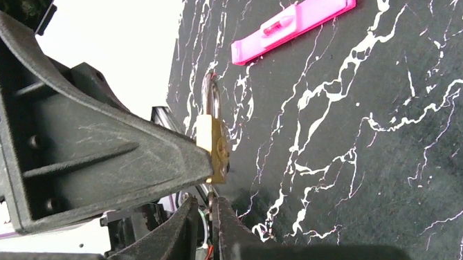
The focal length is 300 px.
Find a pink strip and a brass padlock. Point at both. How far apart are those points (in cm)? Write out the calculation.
Pink strip: pixel (306, 15), depth ≈ 26.1 cm
Brass padlock: pixel (212, 138), depth ≈ 13.7 cm
Offset in the image plane ≈ 14.4 cm
Depth offset = 26.1 - 13.7 = 12.4 cm
Distance = √(offset in the image plane² + depth offset²) = √(14.4² + 12.4²) = 19.0 cm
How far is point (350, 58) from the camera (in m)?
0.23
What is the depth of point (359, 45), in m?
0.23
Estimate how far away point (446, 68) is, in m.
0.18
